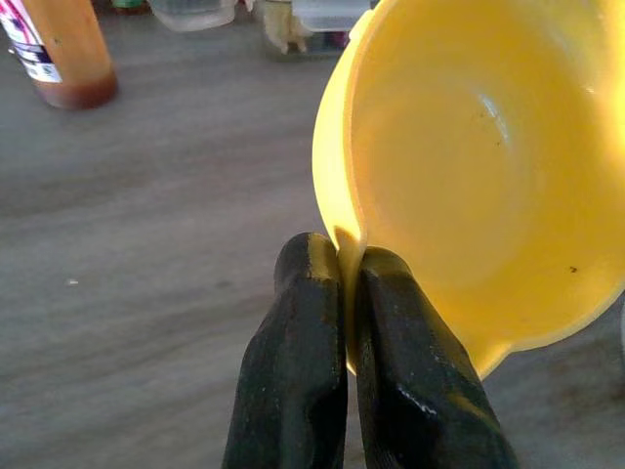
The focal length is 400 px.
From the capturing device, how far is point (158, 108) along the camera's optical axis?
0.936ft

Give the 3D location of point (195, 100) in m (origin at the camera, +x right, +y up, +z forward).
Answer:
(-0.089, 0.100, 0.295)

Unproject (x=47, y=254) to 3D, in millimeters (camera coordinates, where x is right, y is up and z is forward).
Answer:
(-137, -11, 202)

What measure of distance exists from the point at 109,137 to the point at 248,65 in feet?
0.425

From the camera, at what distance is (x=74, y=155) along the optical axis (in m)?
0.249

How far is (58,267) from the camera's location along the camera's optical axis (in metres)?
0.197

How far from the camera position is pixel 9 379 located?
16.2 centimetres

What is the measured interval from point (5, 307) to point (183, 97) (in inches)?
7.25

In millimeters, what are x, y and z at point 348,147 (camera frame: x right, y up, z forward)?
(7, 18, 84)

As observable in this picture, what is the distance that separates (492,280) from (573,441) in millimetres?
74

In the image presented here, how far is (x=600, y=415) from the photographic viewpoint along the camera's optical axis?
16.2 cm

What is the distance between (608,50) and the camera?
0.443 ft

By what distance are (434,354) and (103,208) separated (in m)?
0.216

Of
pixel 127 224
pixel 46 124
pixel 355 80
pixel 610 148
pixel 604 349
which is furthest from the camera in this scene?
pixel 46 124

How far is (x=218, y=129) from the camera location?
0.275 m

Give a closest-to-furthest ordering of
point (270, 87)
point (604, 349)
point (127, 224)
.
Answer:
point (604, 349), point (127, 224), point (270, 87)

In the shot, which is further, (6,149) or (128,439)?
(6,149)

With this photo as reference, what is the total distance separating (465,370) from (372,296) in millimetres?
20

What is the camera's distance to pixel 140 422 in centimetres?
15.4

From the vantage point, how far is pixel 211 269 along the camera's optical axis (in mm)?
201

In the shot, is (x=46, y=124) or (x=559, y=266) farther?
(x=46, y=124)

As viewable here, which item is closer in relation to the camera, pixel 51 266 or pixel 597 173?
pixel 597 173

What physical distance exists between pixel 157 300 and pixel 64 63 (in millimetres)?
156
